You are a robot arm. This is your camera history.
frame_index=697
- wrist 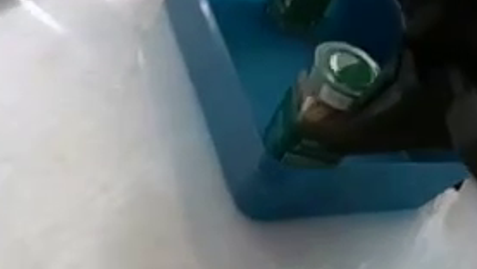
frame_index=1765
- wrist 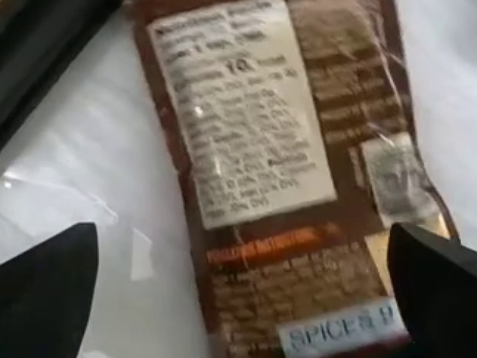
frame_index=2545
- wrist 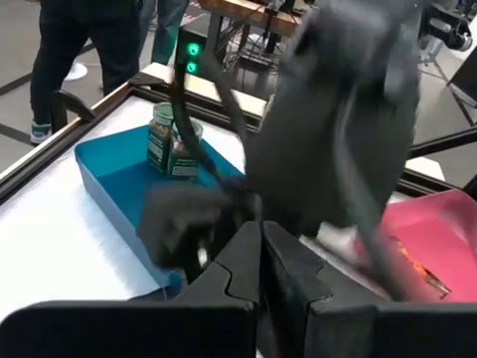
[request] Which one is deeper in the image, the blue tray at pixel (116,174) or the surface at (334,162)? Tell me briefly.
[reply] Probably the blue tray at pixel (116,174).
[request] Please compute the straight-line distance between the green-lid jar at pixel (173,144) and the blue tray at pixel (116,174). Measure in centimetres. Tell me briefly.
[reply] Looks like 11.8 cm.
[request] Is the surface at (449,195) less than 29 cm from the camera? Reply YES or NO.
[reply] NO.
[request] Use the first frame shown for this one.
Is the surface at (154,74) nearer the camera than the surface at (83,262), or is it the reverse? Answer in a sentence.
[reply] That would be the surface at (83,262).
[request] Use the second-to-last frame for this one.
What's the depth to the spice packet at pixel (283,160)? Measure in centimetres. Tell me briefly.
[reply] 13.7 cm.
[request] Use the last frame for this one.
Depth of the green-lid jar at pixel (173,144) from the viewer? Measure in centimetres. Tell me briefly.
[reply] Somewhere near 46.7 cm.
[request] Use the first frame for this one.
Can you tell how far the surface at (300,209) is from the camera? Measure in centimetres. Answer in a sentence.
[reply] That's 36.8 cm.
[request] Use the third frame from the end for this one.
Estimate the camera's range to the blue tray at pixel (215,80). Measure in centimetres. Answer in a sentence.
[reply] It's roughly 38.0 cm from the lens.
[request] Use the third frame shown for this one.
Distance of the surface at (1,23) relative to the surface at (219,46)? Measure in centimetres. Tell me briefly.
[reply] Around 206.4 cm, point to point.
